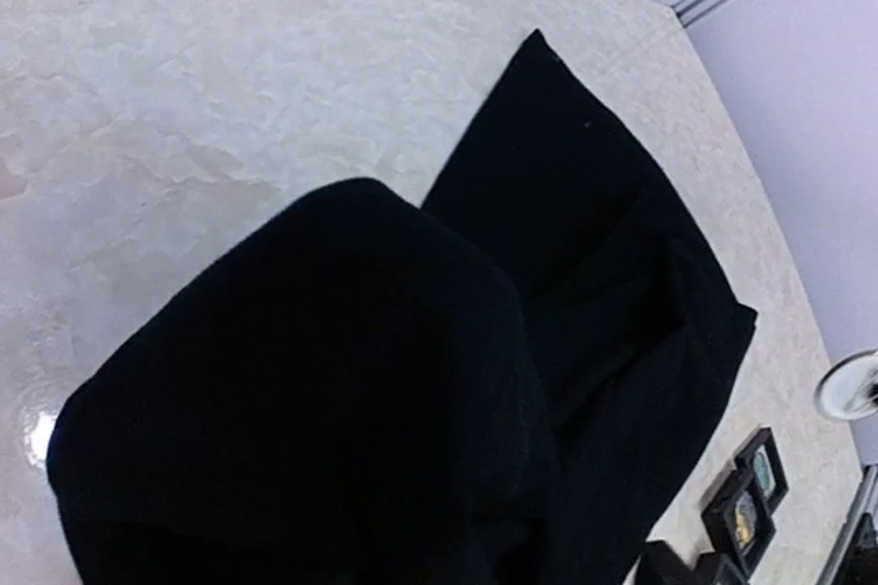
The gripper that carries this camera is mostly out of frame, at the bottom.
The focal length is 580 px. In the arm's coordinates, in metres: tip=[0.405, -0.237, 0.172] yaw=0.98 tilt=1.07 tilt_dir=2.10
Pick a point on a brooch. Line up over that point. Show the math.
Brooch: pixel (854, 385)
Where the gripper would land: (249, 547)
Error right in the image ≈ 0.186 m
Error up in the image ≈ 0.060 m
Image right, in the arm's axes = (cos(yaw), sin(yaw)) = (cos(0.98), sin(0.98)) = (0.557, 0.830)
Image up, in the arm's axes = (-sin(yaw), cos(yaw)) = (-0.830, 0.557)
Move = error right · image right + error up · image up = 0.186 · (0.557, 0.830) + 0.060 · (-0.830, 0.557) = (0.054, 0.188) m
New position = tip + move = (0.405, -0.237) + (0.054, 0.188) = (0.459, -0.049) m
Distance to move = √(0.054² + 0.188²) = 0.196 m
Lined up before moving (within 0.02 m)? 0.196 ≥ 0.02, so no
